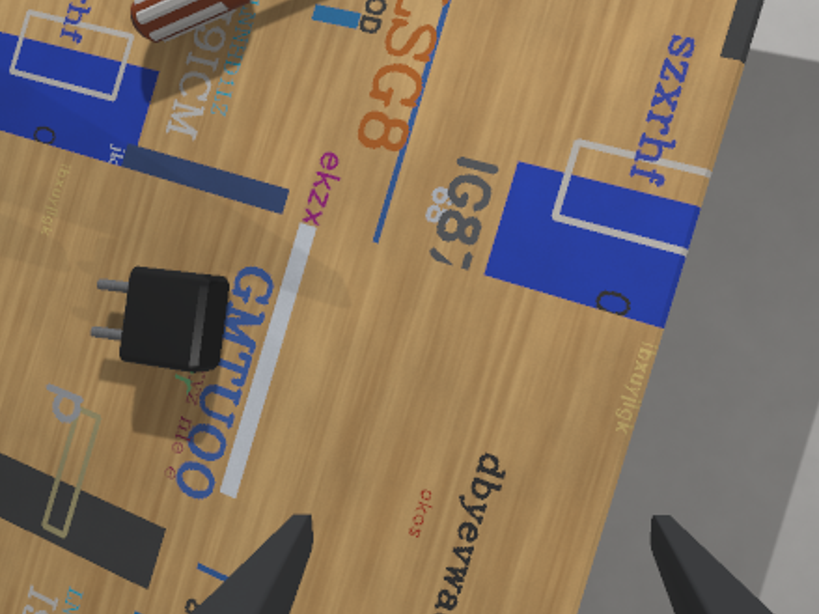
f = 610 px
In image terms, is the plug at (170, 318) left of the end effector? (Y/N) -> Y
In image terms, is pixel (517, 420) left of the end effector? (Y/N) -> N
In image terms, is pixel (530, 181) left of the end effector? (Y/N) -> N
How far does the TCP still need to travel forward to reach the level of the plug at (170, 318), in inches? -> 3.6 inches
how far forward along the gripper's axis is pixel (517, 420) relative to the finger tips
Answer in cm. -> 7.3 centimeters
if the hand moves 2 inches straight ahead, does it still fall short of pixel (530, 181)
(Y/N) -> Y
